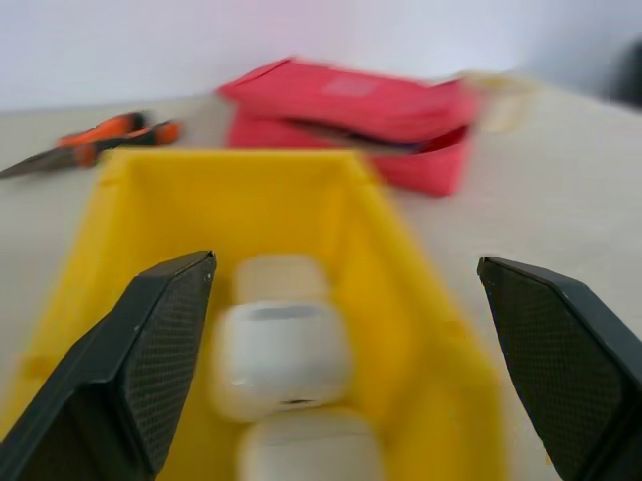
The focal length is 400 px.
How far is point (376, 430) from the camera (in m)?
0.159
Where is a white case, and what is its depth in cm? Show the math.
Position in the image: (282, 358)
Opposite edges: (211, 360), (350, 360)
Size in pixels = 350 - 211 = 139 px
Actual size ~ 6.0 cm
Distance from the camera = focal length * actual size / size in pixels = 400 * 6.0 / 139 = 17.3 cm
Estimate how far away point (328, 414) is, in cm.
15.0
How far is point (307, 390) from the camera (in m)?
0.155
